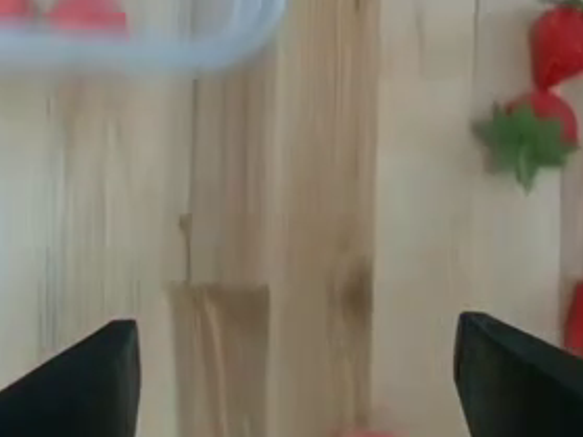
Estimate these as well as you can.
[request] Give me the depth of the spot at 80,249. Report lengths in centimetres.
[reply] 24.7
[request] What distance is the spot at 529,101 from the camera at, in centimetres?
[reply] 27.5
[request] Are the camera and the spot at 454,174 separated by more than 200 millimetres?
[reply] Yes.
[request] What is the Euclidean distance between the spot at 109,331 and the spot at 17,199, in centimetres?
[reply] 16.1
